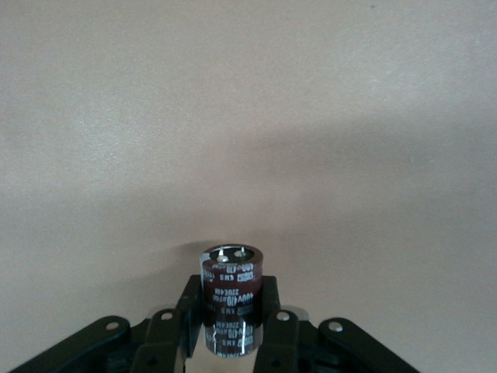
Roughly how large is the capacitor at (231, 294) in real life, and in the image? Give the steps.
True span: about 4.9 cm
Edge pixels: (231, 244), (231, 357)
Span in pixels = 357 - 244 = 113 px
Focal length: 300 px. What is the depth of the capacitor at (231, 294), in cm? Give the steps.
Distance = focal length * true span / span in pixels = 300 * 4.9 / 113 = 13.0 cm
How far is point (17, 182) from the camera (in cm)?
17.9
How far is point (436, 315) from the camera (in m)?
0.20
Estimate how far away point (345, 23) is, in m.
0.17
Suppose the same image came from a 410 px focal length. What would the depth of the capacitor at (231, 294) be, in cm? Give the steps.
Distance = focal length * true span / span in pixels = 410 * 4.9 / 113 = 17.8 cm
